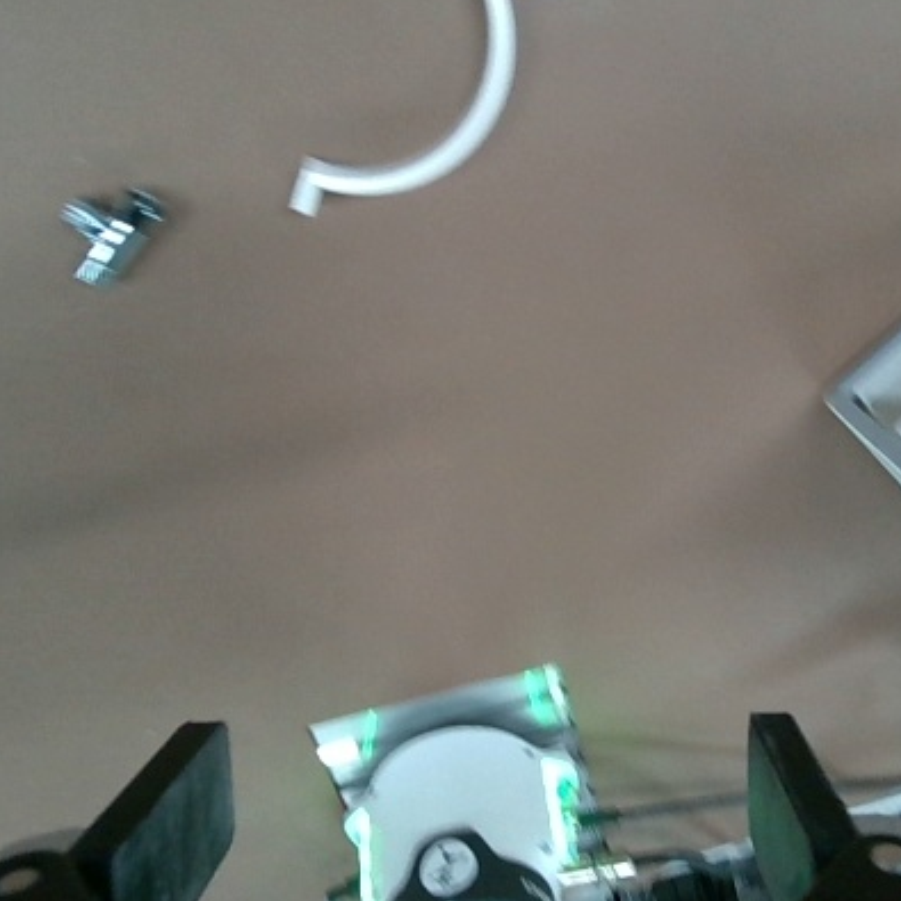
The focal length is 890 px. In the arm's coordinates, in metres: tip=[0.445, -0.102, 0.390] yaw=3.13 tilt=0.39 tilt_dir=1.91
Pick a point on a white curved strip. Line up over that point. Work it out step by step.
White curved strip: pixel (322, 176)
Spot straight below the gripper: (434, 216)
Gap right in the picture ≈ -0.059 m
Gap up in the picture ≈ 0.029 m
Picture right, in the arm's axes = (cos(yaw), sin(yaw)) = (cos(3.13), sin(3.13)) = (-1.000, 0.012)
Picture up, in the arm's axes = (-sin(yaw), cos(yaw)) = (-0.012, -1.000)
Move = gap right · picture right + gap up · picture up = -0.059 · (-1.000, 0.012) + 0.029 · (-0.012, -1.000) = (0.059, -0.030) m
Target = tip + move = (0.445, -0.102) + (0.059, -0.030) = (0.504, -0.132) m
Length of the move = √(0.059² + (-0.030)²) = 0.066 m
Lined up before moving (within 0.02 m)? 0.066 ≥ 0.02, so no
